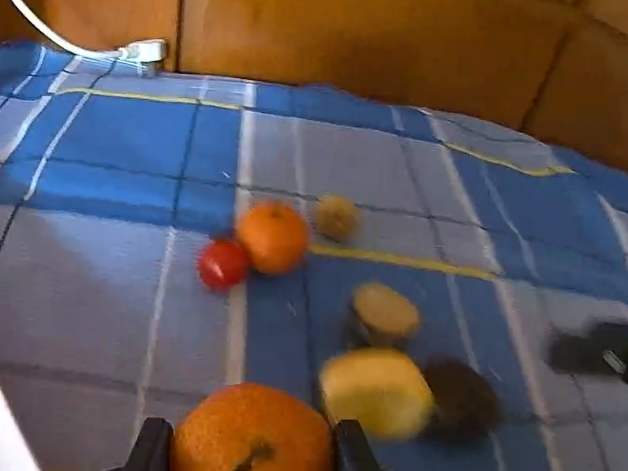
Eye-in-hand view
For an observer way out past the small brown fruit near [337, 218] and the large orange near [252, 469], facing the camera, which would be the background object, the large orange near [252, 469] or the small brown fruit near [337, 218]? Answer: The large orange
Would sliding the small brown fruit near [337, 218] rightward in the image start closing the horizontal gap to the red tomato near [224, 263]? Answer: No
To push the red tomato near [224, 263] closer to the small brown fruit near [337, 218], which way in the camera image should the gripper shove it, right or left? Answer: Right
